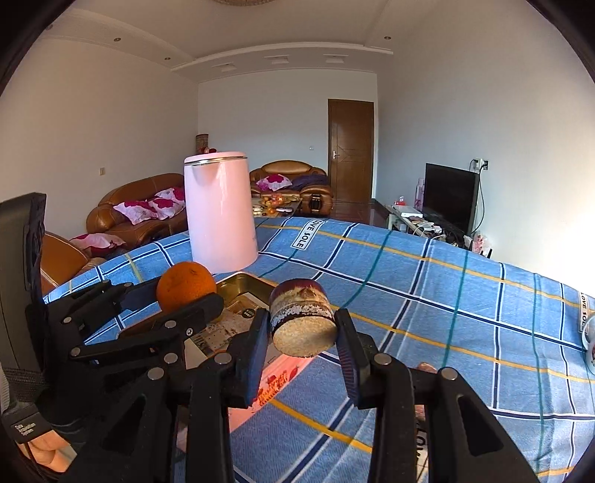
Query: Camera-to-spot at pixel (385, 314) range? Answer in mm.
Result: roughly 289 mm
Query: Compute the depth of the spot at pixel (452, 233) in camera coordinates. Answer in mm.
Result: roughly 1393 mm
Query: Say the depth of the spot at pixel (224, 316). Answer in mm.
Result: roughly 290 mm
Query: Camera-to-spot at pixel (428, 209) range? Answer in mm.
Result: roughly 1798 mm
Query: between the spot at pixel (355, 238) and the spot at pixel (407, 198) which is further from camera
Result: the spot at pixel (407, 198)
